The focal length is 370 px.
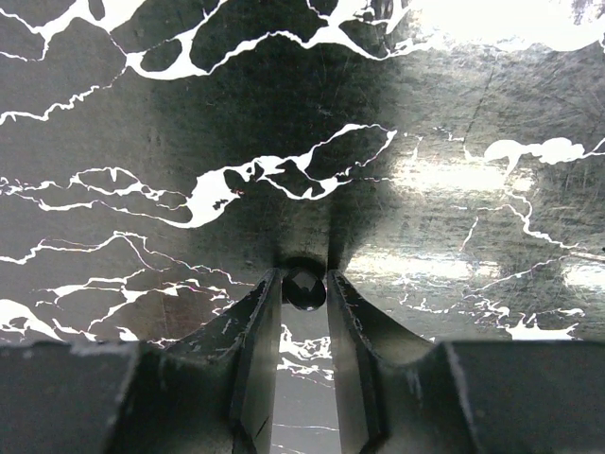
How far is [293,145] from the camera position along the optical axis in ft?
0.389

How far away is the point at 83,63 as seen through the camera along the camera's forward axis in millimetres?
109

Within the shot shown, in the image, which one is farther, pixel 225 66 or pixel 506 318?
pixel 506 318

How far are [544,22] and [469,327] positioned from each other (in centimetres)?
11.9

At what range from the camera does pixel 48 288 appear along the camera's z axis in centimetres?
17.1

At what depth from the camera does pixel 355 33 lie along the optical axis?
0.098 metres

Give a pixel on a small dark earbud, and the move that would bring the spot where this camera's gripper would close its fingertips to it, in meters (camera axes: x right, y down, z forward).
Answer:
[304,288], offset (0.001, 0.003, -0.005)

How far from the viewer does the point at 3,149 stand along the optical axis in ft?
0.423

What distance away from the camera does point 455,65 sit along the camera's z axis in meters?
0.101

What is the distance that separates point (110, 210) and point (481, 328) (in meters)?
0.162

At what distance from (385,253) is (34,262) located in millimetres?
152

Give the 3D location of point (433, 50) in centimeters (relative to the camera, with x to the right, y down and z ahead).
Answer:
(3.4, -4.9, 9.9)

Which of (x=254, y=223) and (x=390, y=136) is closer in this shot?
(x=390, y=136)

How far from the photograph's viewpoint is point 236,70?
0.349 ft

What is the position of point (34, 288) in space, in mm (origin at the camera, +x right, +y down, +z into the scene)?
(-128, 27, 172)

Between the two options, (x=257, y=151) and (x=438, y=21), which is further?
(x=257, y=151)

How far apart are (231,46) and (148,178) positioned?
5.5 cm

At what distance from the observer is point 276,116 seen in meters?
0.114
